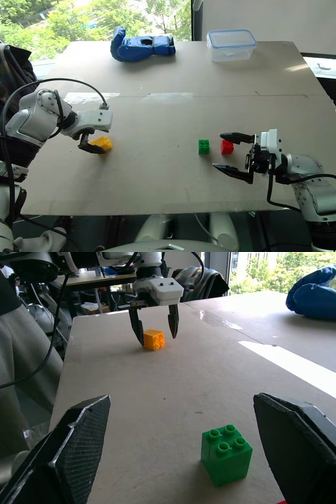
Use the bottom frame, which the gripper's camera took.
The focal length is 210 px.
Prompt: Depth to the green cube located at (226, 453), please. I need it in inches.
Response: Roughly 6.4 in from the viewpoint.

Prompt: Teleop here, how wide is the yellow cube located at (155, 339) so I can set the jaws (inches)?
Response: My estimate is 1.6 in.

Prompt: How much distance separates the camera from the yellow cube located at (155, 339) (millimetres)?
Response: Around 409 mm.

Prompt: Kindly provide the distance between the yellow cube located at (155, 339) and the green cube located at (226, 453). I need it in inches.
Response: Around 11.4 in.

